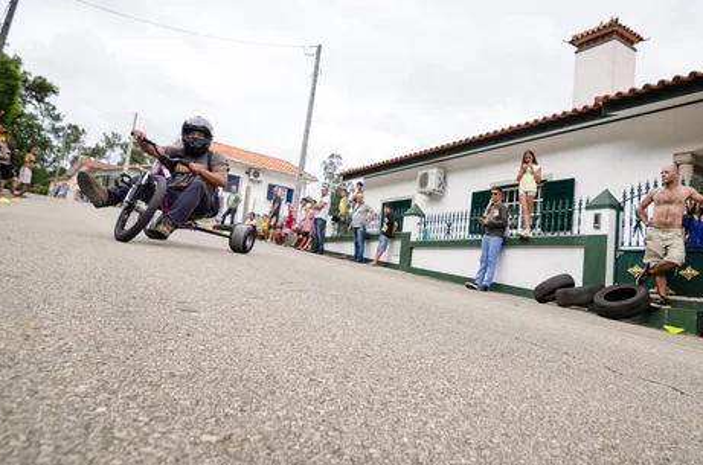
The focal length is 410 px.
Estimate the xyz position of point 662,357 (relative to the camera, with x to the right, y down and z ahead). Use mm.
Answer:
(2147, 865, 2787)

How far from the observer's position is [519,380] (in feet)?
5.46

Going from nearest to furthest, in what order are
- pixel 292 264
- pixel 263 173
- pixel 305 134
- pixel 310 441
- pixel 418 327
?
pixel 310 441, pixel 418 327, pixel 292 264, pixel 305 134, pixel 263 173

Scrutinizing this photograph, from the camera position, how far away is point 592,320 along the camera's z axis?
4.92 meters

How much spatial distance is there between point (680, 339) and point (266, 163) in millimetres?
30804

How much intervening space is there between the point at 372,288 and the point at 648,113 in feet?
22.1

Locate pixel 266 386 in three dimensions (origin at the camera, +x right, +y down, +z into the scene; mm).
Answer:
(-254, 459, 1222)

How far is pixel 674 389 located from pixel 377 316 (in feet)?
5.09

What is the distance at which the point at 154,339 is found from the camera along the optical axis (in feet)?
4.91

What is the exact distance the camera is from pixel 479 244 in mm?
8871

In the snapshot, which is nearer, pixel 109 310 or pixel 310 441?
pixel 310 441

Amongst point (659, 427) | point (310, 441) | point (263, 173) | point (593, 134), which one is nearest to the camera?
point (310, 441)

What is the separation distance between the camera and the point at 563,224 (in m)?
8.17

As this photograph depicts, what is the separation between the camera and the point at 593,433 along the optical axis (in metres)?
1.20

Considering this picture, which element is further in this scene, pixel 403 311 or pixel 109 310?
pixel 403 311

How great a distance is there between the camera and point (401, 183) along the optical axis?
46.5 feet

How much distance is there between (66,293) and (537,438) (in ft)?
6.65

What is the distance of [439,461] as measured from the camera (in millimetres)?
939

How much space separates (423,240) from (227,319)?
904cm

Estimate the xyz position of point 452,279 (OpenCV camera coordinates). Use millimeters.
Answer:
(2332, 1102, 9494)

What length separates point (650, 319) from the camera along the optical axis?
217 inches

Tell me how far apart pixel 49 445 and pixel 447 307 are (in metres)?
3.24

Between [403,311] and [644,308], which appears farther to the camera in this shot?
[644,308]
